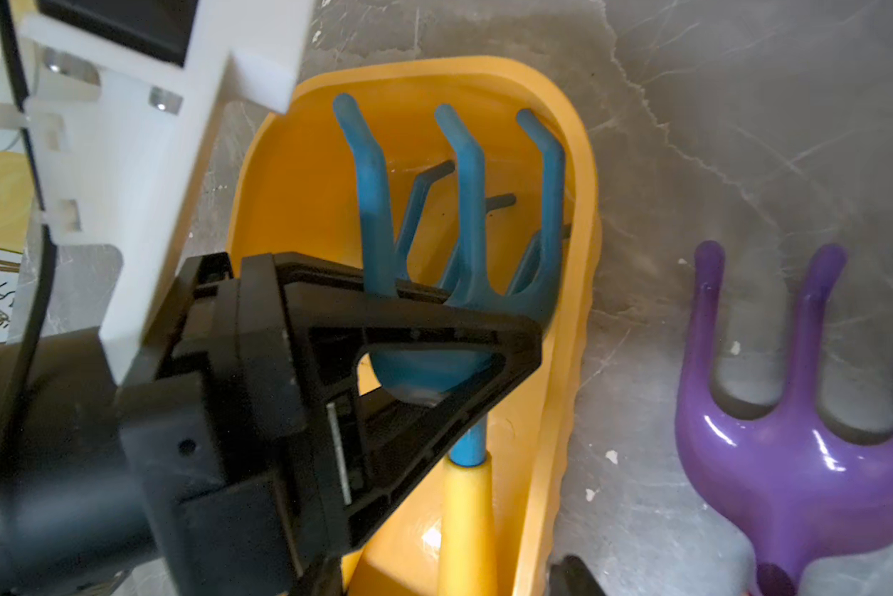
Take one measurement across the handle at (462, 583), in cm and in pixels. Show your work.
Physical span ≈ 2.1 cm
Edge pixels: (438, 583), (497, 583)
Apparent span = 497 − 438 = 59 px
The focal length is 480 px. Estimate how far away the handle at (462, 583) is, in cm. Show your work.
Distance from the camera = focal length × physical span / apparent span = 480 × 2.1 / 59 = 17.1 cm
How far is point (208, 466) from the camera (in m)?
0.083
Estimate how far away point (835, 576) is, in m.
0.159
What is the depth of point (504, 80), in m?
0.159
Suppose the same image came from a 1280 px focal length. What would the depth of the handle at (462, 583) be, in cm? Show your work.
Distance from the camera = focal length × physical span / apparent span = 1280 × 2.1 / 59 = 45.6 cm
